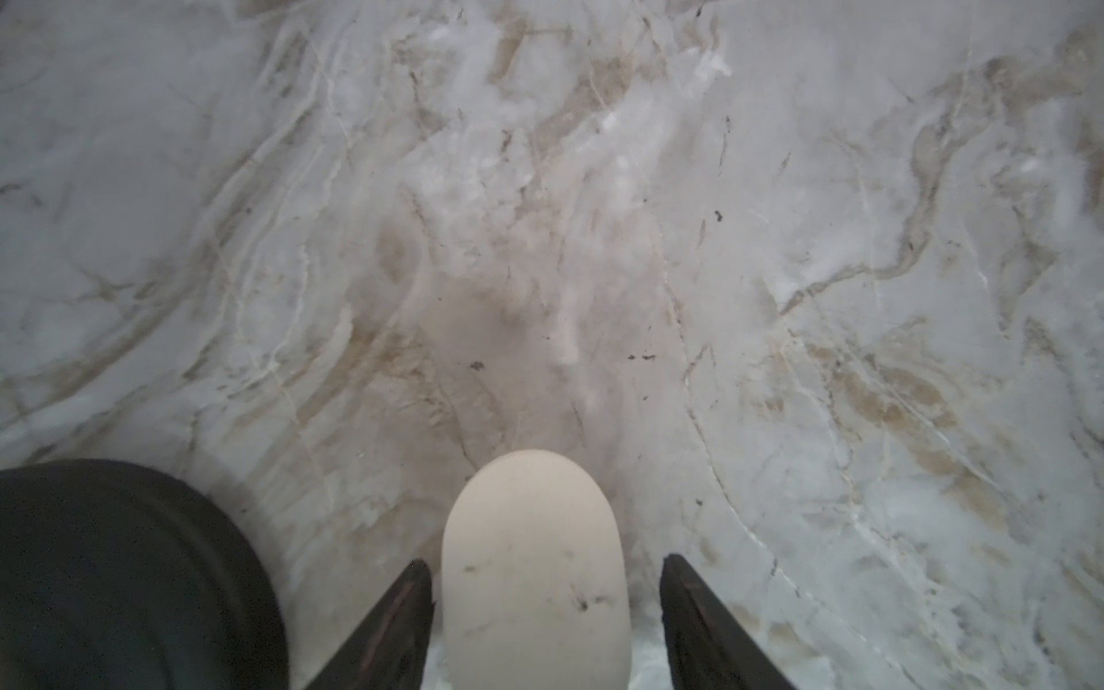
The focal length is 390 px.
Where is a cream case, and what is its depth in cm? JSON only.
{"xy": [532, 525], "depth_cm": 7.8}
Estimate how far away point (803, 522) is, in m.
0.11
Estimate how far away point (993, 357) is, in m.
0.12
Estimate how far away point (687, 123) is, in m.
0.13
